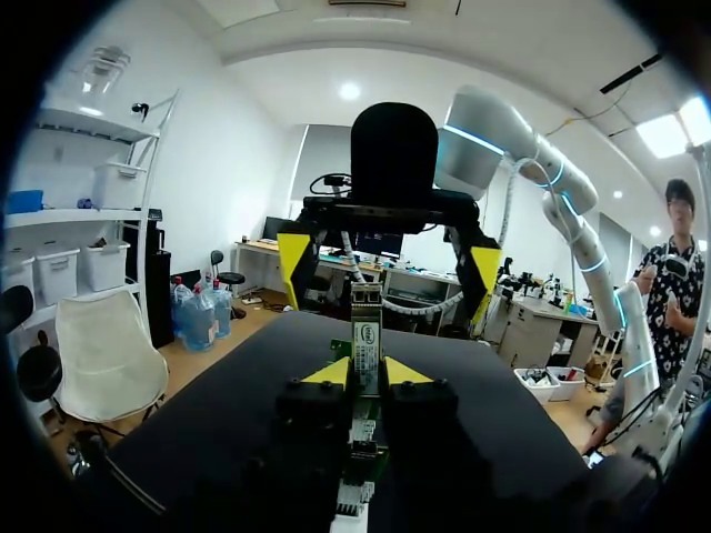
Of the two, the spot at pixel (422, 84) and the spot at pixel (427, 351), the one nearest the camera is the spot at pixel (427, 351).
The 3D distance between the spot at pixel (248, 360) and the spot at pixel (212, 395) comes to 13 cm.
From the viewpoint of this photo, the spot at pixel (327, 97) is 217 cm away.
